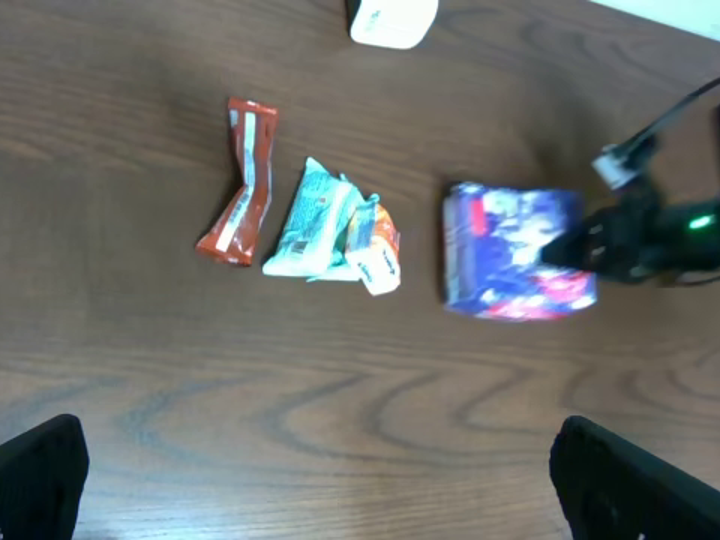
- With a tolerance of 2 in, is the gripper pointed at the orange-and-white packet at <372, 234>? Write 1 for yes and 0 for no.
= 0
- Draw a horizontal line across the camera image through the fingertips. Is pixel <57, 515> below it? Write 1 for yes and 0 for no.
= 1
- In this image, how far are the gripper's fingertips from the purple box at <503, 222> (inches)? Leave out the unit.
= 17.0
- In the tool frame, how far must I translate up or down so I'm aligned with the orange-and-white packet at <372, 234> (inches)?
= down by 3.5
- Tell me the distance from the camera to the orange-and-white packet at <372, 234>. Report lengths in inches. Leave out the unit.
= 17.0
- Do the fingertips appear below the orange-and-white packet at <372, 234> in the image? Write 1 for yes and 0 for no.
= 1
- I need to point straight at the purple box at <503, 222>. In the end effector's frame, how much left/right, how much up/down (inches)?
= right by 7.1, down by 3.8
